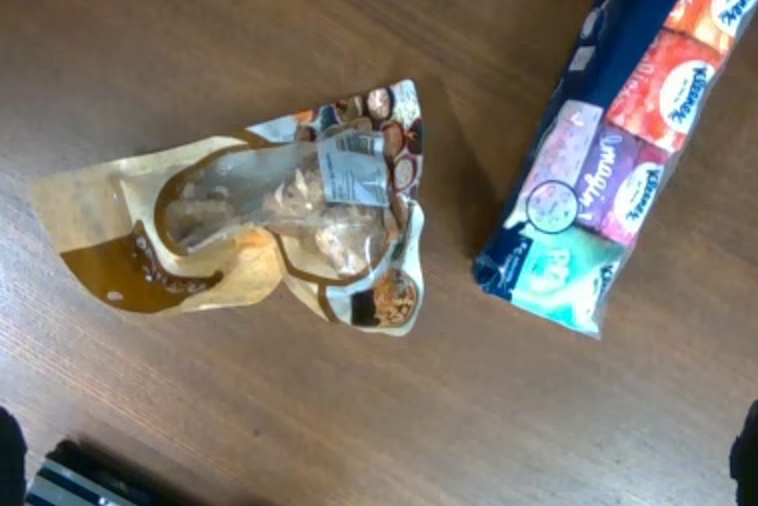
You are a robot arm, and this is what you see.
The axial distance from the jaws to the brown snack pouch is 25.3 cm.
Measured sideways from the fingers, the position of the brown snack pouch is 10.4 cm to the left.
